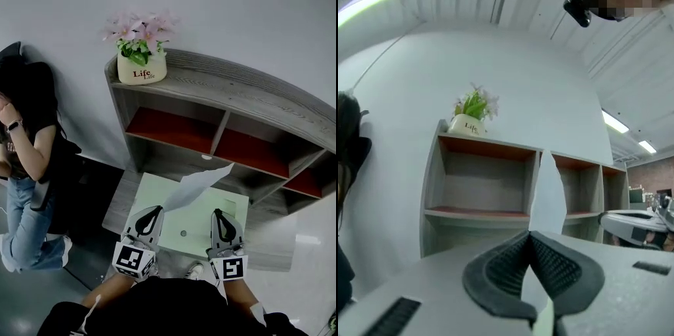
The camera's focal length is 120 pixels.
The distance between the lens and point (432, 129) is forty-five centimetres.
Point (481, 144) is at a depth of thirty-six centimetres.
The straight-line distance between point (432, 129) and point (527, 155) is forty centimetres.
Measured from the camera, point (527, 155) sits behind point (443, 133) by eight centimetres.
The z-distance from the camera to point (538, 92) is sixty-one centimetres.
